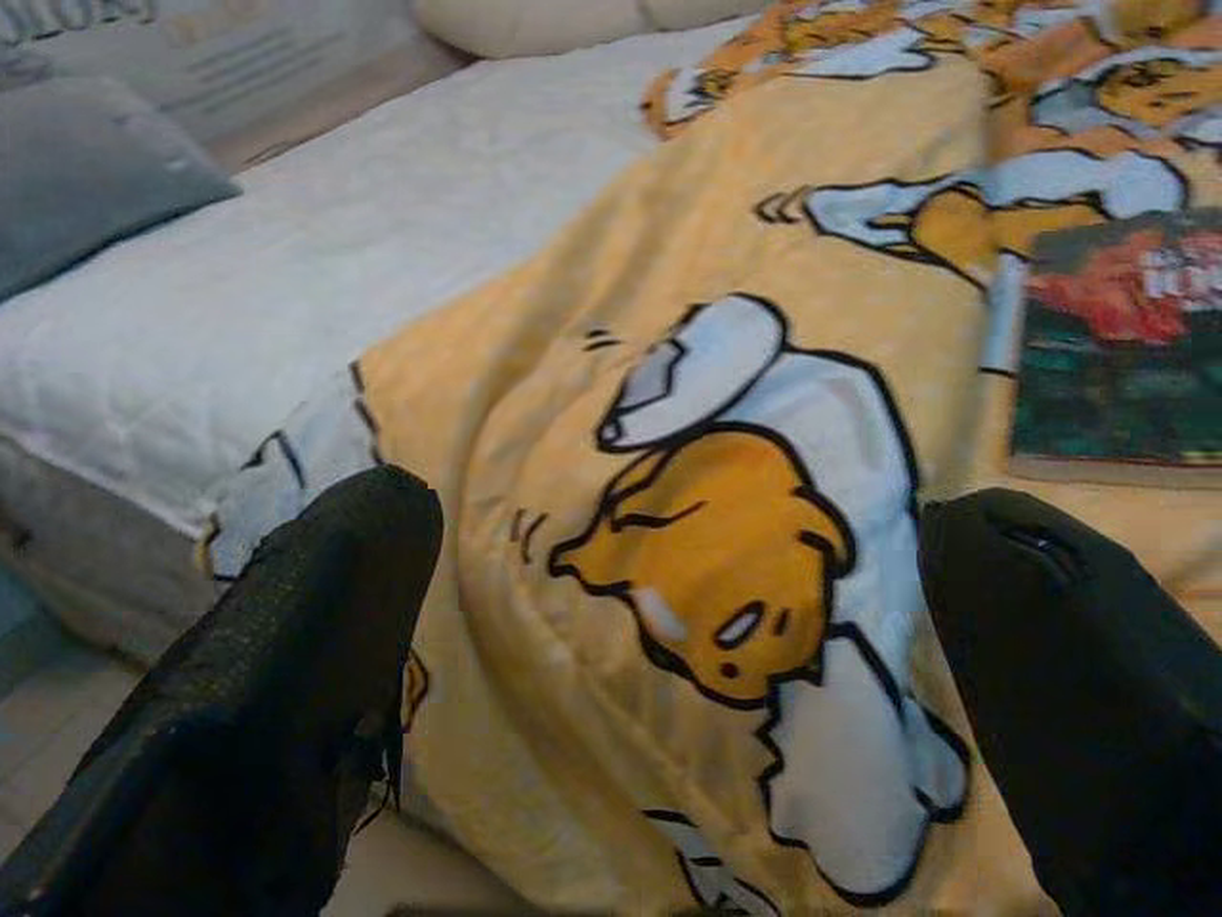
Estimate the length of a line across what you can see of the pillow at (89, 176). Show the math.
Real size ~ 23.4 cm
Opposite edges: (47, 81), (116, 237)
Size in pixels = sqrt((116 - 47)**2 + (237 - 81)**2) = 171 px
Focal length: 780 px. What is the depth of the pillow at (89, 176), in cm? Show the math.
Distance from the camera = focal length * real size / size in pixels = 780 * 23.4 / 171 = 106.7 cm
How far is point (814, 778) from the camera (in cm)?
30.4
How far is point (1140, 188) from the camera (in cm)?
46.5
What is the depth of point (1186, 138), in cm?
50.0
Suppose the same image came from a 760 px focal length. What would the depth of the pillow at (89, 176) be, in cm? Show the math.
Distance from the camera = focal length * real size / size in pixels = 760 * 23.4 / 171 = 104.0 cm
